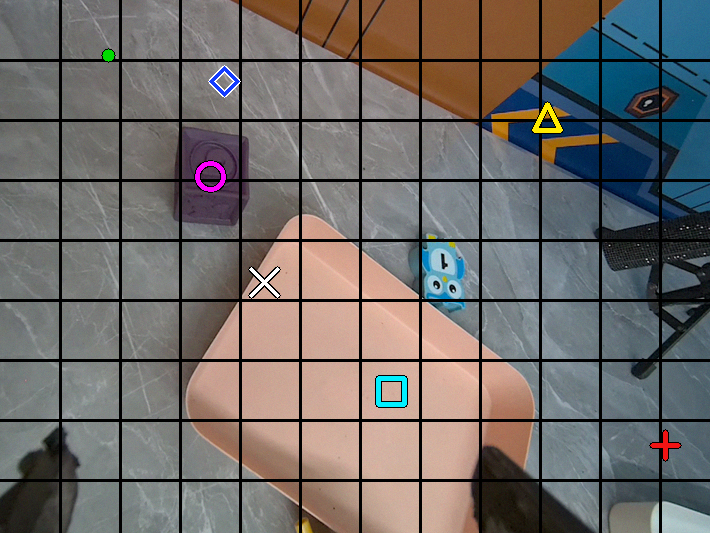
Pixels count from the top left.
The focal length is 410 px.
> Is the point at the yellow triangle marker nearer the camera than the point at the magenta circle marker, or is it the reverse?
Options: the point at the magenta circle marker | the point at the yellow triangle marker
the point at the magenta circle marker
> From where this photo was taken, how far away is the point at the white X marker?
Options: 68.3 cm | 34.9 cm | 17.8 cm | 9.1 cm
34.9 cm
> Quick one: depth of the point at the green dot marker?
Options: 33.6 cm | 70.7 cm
33.6 cm
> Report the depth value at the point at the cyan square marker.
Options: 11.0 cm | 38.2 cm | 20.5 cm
38.2 cm
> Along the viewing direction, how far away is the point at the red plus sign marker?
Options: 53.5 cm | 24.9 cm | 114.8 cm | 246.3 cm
53.5 cm
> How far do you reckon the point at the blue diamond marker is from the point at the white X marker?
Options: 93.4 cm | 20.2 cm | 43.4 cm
20.2 cm
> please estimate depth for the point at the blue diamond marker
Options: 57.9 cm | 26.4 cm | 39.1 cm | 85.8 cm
39.1 cm
